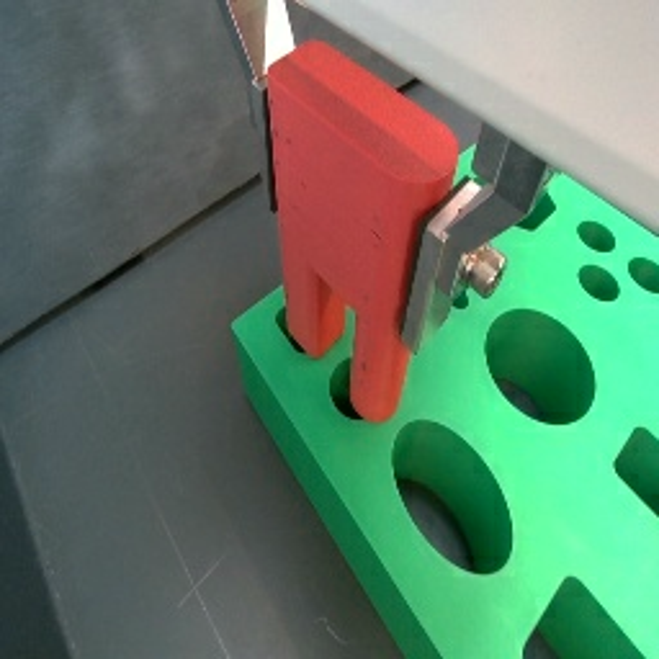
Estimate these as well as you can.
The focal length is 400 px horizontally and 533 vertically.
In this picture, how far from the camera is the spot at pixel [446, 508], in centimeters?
Approx. 21.4 centimeters.
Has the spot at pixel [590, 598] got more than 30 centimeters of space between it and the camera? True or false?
False.
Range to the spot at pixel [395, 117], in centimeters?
Approx. 12.0 centimeters.
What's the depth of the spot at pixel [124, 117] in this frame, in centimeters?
Approx. 29.0 centimeters.
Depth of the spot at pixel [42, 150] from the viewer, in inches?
Approx. 10.5 inches.
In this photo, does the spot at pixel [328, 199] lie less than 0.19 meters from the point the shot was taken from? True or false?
True.
